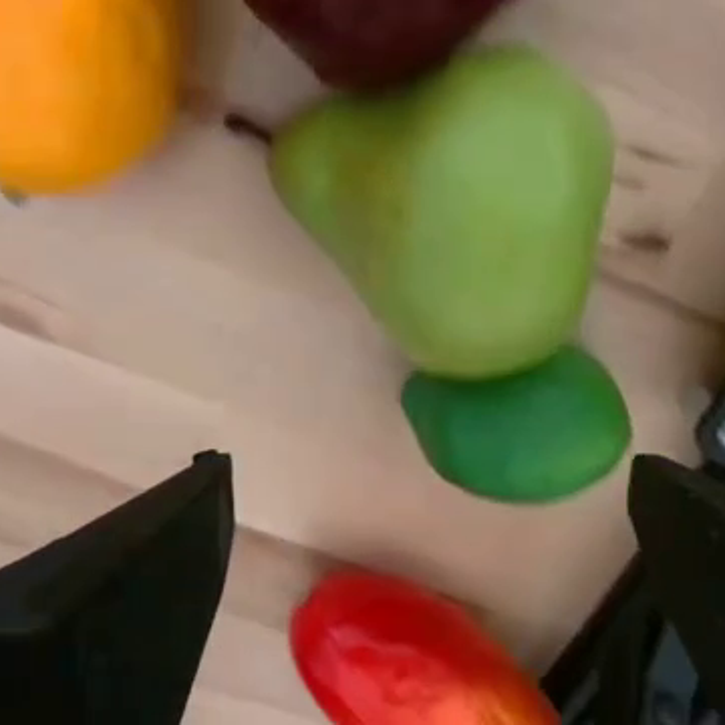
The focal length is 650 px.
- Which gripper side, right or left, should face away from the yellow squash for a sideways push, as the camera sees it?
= right
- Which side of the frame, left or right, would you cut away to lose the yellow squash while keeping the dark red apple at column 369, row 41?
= left
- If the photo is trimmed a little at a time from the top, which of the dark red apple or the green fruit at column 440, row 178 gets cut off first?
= the dark red apple
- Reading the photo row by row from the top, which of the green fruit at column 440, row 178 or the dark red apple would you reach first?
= the dark red apple
